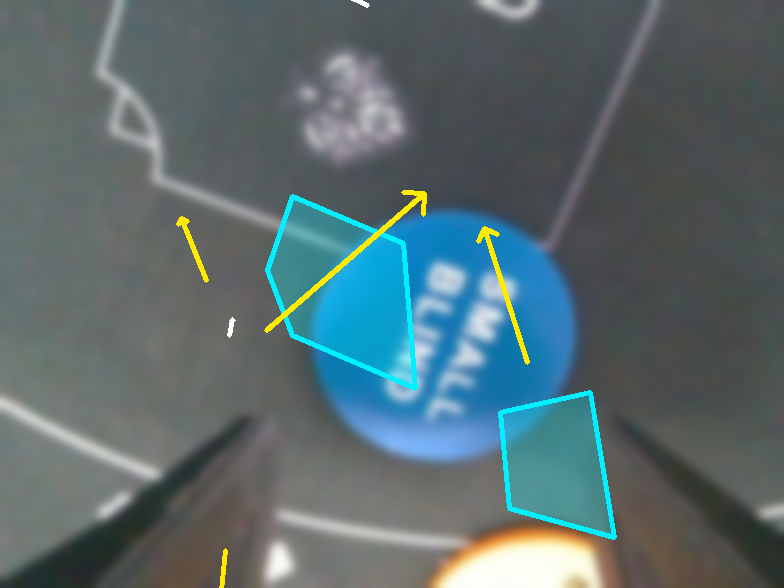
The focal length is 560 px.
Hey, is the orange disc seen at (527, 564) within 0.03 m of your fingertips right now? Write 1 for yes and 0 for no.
0
